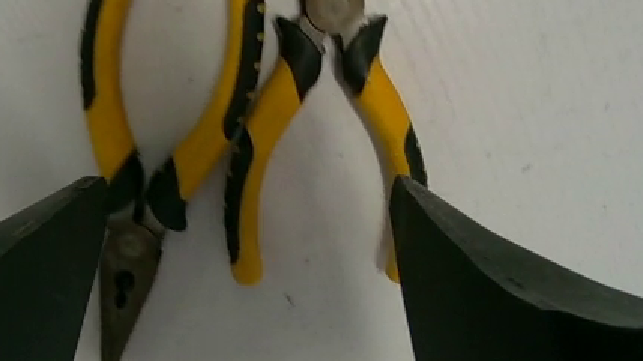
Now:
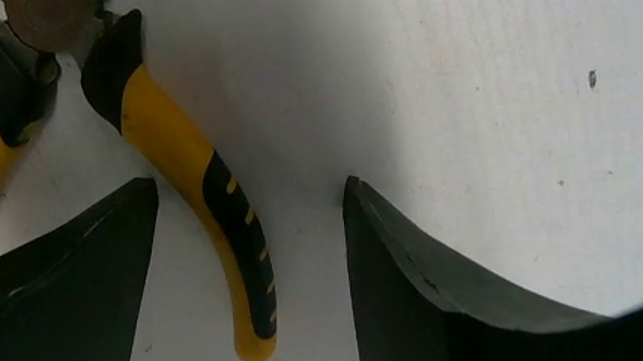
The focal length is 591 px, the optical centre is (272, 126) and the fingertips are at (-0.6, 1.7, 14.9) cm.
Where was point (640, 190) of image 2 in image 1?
out of view
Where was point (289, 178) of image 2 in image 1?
[481, 117]
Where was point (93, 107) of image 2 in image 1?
[339, 83]
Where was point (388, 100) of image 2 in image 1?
[543, 50]
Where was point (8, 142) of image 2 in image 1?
[301, 100]
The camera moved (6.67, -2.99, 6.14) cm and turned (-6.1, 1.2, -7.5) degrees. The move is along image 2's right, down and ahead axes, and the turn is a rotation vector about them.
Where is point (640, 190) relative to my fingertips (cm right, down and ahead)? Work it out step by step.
In image 1: out of view, so can't triangulate
Depth by eye ≈ 14.9 cm
Right of the camera = (x - centre x) · depth / focal length = (640 - 272) · 14.9 / 591 = 9.3 cm
Down from the camera = (y - centre y) · depth / focal length = (190 - 126) · 14.9 / 591 = 1.6 cm
From the fingertips = (right, down, depth) - fingertips = (9.3, 1.6, 14.9) - (-0.6, 1.7, 14.9) = (9.9, -0.1, 0.0) cm
Between the fingers? no
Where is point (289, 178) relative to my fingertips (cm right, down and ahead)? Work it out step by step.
In image 1: (481, 117)
Lens distortion: small
Corrected for the turn = (481, 117) rotated by (6.1, -1.2, 7.5) degrees = (472, 81)
Shift in x = 472 - 289 = 183 px
Pixels from centre = 472 - 272 = 200 px
Depth = (focal length · move right - pixels from centre · move ahead) / shift = (591 · 6.67 - 200 · 6.14) / 183 = (3941.97 - 1228) / 183 = 2713.97 / 183 = 14.8 cm
Right of the camera = (x - centre x) · depth / focal length = (289 - 272) · 14.8 / 591 = 0.4 cm
Down from the camera = (y - centre y) · depth / focal length = (178 - 126) · 14.8 / 591 = 1.3 cm
From the fingertips = (right, down, depth) - fingertips = (0.4, 1.3, 14.8) - (-0.6, 1.7, 14.9) = (1.0, -0.4, -0.1) cm
Between the fingers? yes
